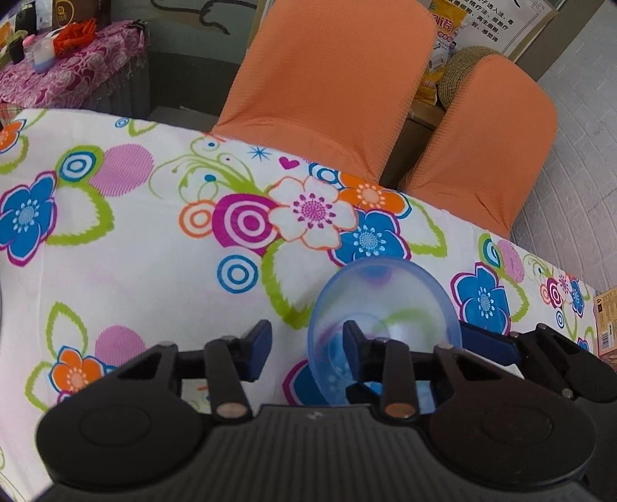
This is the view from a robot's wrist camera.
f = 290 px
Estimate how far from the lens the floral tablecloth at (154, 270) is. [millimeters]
about 163 mm
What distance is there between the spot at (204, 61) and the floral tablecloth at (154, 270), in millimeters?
about 1235 mm
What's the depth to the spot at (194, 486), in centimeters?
about 3.5 cm
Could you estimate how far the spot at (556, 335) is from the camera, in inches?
about 5.5 in
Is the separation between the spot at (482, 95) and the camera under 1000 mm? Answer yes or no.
yes
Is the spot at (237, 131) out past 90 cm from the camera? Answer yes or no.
no
